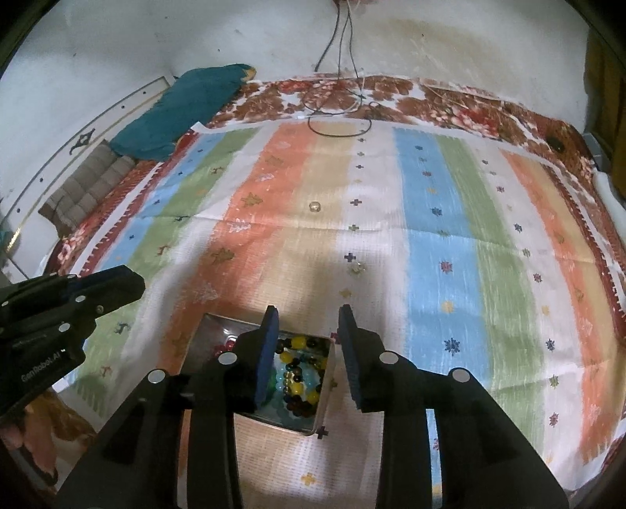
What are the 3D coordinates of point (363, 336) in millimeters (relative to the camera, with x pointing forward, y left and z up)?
(97, -22, -34)

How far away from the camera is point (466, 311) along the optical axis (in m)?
0.262

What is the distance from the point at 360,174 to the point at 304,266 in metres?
0.233

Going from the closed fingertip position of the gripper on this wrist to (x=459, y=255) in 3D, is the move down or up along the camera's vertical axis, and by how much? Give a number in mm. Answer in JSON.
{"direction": "up", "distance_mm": 37}

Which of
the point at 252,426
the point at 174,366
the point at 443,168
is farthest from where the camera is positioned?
the point at 443,168

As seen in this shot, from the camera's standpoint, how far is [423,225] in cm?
35.2

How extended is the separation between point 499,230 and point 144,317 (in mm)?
610

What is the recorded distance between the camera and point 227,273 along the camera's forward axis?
13.18 inches

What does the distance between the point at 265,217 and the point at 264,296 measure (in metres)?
0.149

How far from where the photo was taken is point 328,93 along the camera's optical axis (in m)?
0.713

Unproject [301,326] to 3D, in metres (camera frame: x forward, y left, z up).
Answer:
(0.282, 0.014, -0.084)

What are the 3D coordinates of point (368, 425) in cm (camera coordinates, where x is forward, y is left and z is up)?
(19.8, -5.8, -17.3)

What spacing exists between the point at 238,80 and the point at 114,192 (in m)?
0.684

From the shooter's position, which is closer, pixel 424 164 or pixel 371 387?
pixel 371 387

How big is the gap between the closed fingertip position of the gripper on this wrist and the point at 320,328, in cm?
15.8

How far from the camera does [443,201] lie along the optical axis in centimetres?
38.3

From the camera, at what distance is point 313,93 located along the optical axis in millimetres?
728

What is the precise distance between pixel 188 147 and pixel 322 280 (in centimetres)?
64.2

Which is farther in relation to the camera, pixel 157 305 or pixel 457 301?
pixel 157 305

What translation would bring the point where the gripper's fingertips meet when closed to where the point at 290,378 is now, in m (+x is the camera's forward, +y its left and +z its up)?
(0.110, 0.025, -0.096)

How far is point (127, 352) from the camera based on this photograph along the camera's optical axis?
259 millimetres

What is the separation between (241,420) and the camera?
8.34 inches

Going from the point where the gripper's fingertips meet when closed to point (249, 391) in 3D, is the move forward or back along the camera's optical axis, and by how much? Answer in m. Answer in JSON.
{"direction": "back", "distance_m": 0.062}

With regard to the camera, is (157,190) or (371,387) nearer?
(371,387)

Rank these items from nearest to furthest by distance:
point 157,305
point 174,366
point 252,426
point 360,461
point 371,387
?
point 371,387, point 360,461, point 252,426, point 174,366, point 157,305

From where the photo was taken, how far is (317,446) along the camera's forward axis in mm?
190

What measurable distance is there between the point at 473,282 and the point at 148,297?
49.5 cm
